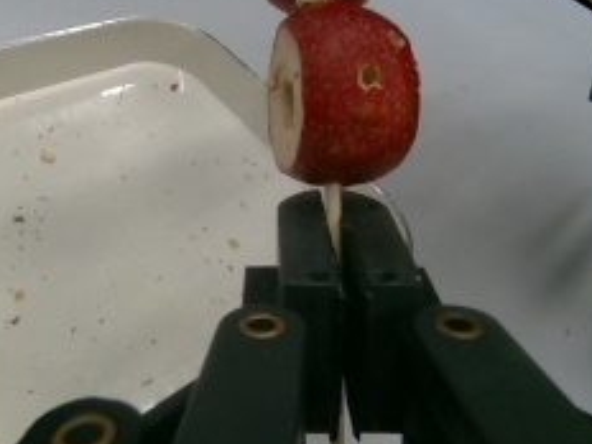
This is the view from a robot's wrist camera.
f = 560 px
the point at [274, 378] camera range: 62 millimetres
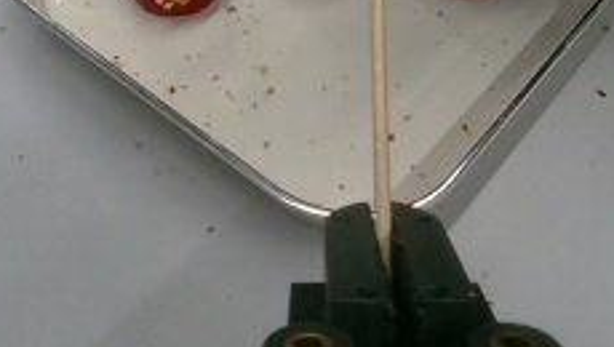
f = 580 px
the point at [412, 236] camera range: 88 millimetres
